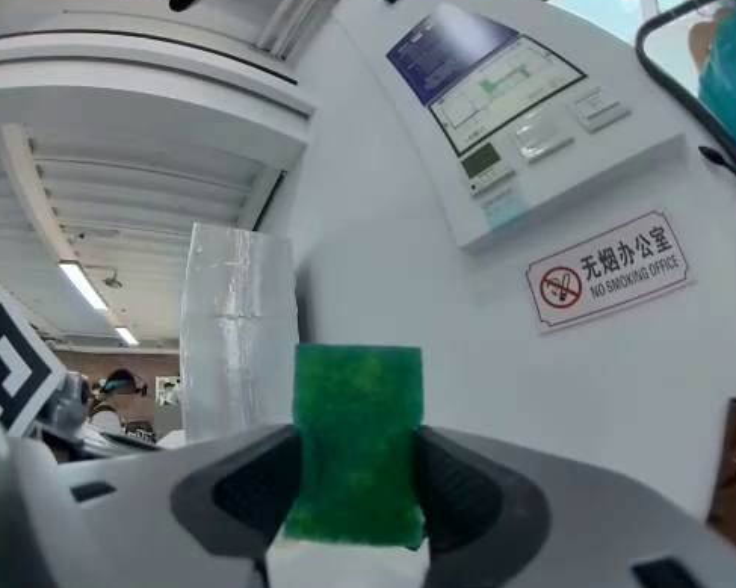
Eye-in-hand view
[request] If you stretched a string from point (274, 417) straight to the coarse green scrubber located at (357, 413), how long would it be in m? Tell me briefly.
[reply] Approximately 0.620 m.
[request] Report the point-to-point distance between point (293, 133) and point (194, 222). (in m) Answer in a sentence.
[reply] That's roughly 1.354 m.
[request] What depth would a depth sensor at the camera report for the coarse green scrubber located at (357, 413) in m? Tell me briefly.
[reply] Maybe 0.097 m.
